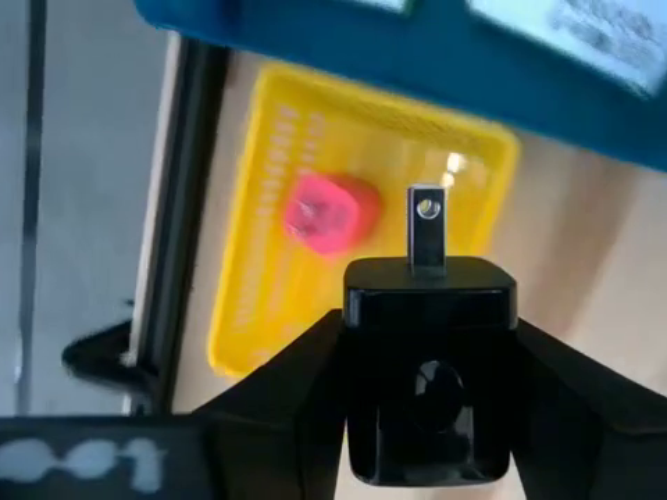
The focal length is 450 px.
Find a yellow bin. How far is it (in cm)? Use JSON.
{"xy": [330, 127], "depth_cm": 22.7}
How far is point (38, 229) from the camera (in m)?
1.66
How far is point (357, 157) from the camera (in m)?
0.23
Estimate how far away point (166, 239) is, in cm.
28.4
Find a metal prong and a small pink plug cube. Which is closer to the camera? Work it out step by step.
Metal prong: at (425, 193), depth ~ 9.2 cm
Small pink plug cube: at (332, 209), depth ~ 21.9 cm
Compare the depths: 9.2 < 21.9
Answer: metal prong
